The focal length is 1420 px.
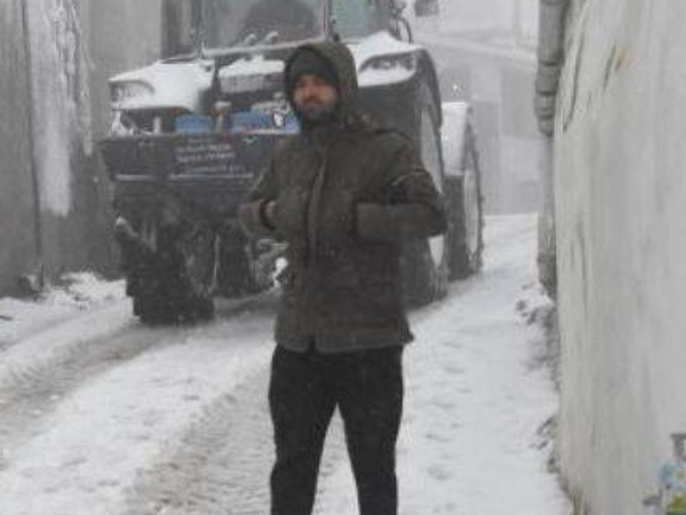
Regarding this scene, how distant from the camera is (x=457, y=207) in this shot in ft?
40.5

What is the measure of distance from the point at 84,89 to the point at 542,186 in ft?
33.9

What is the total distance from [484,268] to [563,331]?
836cm

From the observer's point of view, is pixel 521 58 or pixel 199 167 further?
pixel 521 58

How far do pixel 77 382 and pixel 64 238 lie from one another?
7.35 metres

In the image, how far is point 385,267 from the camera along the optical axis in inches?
160

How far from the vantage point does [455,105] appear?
514 inches

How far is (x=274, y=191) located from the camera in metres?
4.28

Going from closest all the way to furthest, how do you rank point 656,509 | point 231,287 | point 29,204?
point 656,509 < point 231,287 < point 29,204

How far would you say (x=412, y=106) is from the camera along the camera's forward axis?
1017cm

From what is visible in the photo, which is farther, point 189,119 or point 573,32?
point 189,119

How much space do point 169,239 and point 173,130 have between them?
86 cm

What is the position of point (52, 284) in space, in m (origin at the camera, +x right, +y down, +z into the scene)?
(-3.04, 0.29, 14.71)

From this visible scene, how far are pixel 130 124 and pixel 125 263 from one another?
105 centimetres

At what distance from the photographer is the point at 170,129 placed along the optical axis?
10.2 m

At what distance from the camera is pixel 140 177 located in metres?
9.93

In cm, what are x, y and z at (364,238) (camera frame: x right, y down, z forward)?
(6, -5, 399)

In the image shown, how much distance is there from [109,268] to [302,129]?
40.9 feet

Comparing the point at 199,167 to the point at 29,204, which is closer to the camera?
the point at 199,167

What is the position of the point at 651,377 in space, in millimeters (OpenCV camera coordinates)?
(754, 294, 3561)

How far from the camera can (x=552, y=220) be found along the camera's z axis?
683cm

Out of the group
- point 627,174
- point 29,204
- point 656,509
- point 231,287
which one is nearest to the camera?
point 656,509

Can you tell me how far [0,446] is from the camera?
261 inches
